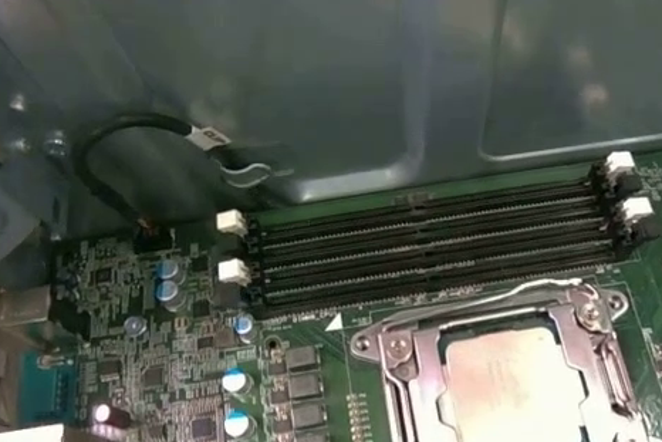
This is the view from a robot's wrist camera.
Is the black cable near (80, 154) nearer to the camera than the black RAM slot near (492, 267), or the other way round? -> black cable
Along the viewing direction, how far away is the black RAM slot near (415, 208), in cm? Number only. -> 22.0
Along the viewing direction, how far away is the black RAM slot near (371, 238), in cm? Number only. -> 21.5
